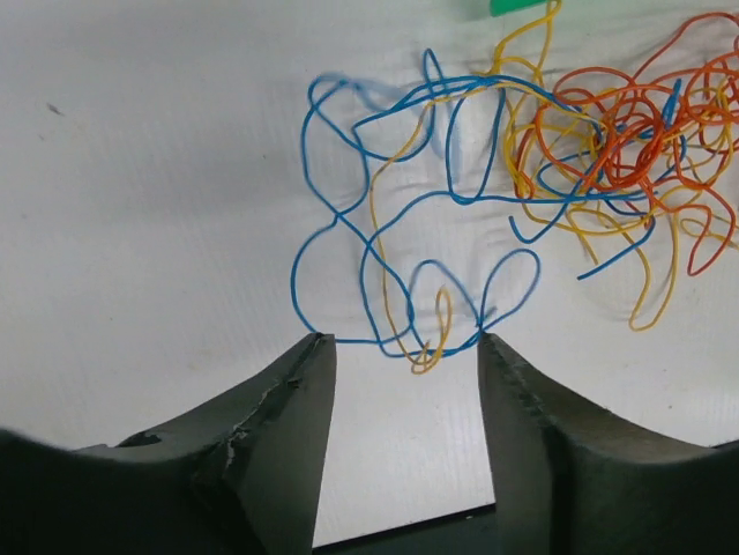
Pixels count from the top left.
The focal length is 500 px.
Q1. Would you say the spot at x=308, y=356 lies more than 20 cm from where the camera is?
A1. no

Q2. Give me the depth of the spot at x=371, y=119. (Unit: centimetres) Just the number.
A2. 23.8

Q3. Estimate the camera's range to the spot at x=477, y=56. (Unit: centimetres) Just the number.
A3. 23.3

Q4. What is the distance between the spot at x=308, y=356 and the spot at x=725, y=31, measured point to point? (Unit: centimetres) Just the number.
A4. 27.0

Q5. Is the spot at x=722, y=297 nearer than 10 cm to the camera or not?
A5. no

